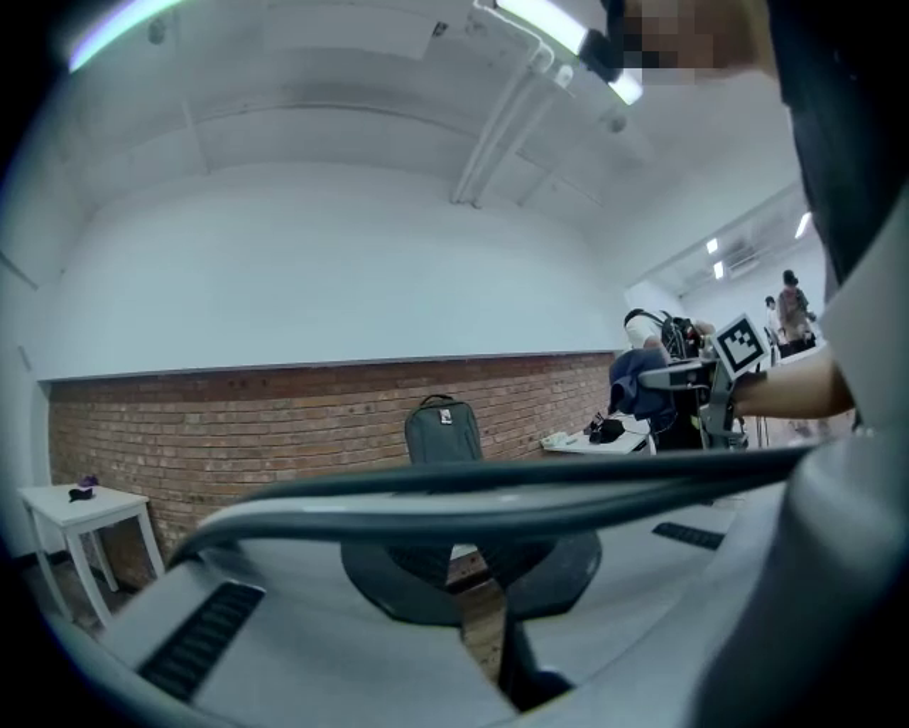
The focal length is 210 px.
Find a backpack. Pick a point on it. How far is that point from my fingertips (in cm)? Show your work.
Where the fingertips would meet: pixel (471, 460), depth: about 11.0 cm
Backpack: pixel (441, 431), depth: about 77.5 cm
Ahead = object depth - fingertip depth = 77.5 - 11.0 = 66.5 cm
Right of the fingertips: about -6.7 cm
Down from the fingertips: about 20.6 cm
Total distance = sqrt(ahead^2 + right^2 + down^2) = sqrt(66.5^2 + (-6.7)^2 + 20.6^2) = 69.9 cm
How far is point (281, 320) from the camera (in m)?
0.820
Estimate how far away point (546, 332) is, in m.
1.455
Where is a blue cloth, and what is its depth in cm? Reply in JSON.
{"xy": [629, 398], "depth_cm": 26.4}
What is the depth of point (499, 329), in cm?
128.8
